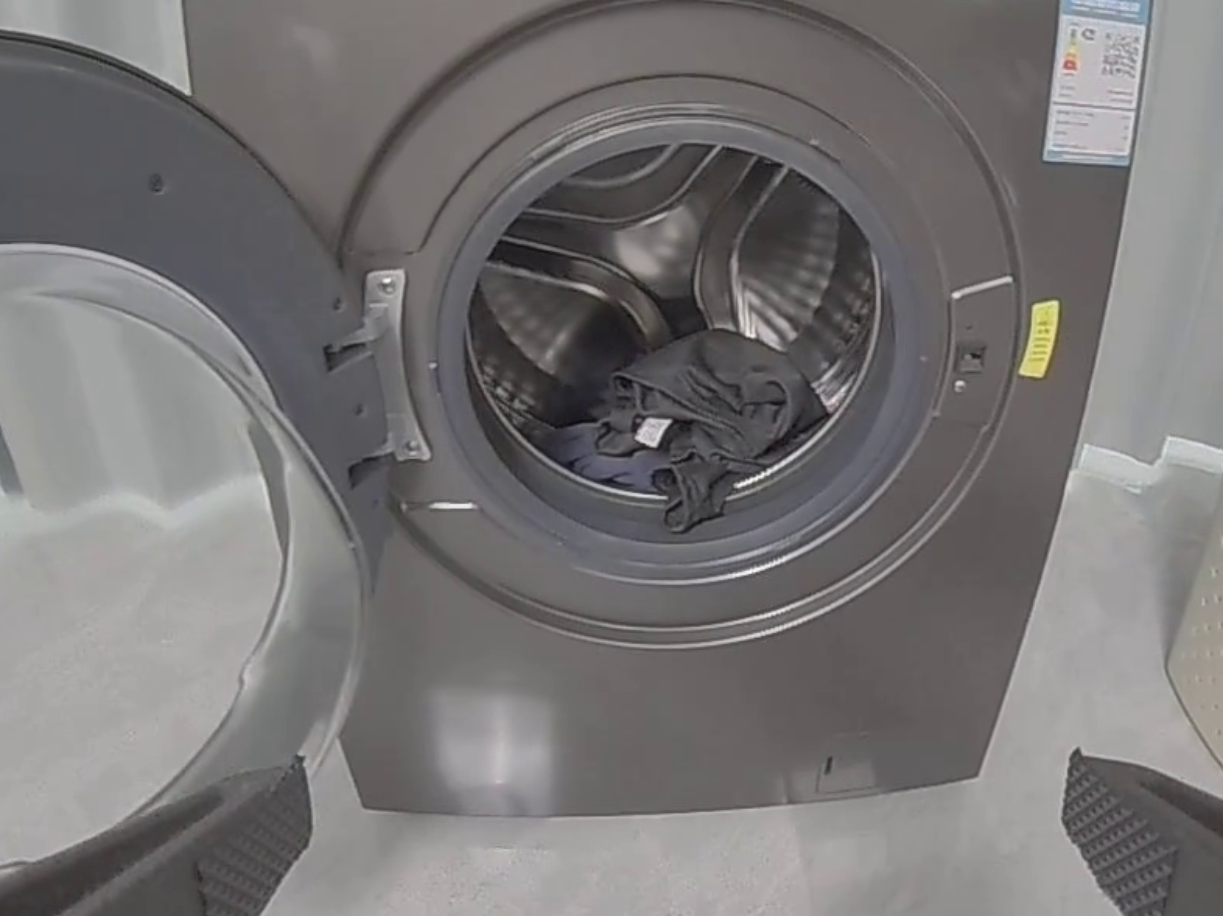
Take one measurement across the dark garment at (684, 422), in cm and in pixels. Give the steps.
Actual size ≈ 13.1 cm
Opposite edges: (631, 364), (733, 477)
Size in pixels = √((733 - 631)² + (477 - 364)²) = 152 px
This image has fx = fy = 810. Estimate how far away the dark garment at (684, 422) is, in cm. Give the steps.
Distance from the camera = focal length · actual size / size in pixels = 810 · 13.1 / 152 = 69.8 cm
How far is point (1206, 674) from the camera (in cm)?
74.8
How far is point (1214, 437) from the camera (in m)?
1.302
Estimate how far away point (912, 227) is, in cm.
49.7
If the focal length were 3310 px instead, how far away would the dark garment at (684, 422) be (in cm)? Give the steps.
Distance from the camera = focal length · actual size / size in pixels = 3310 · 13.1 / 152 = 285.3 cm
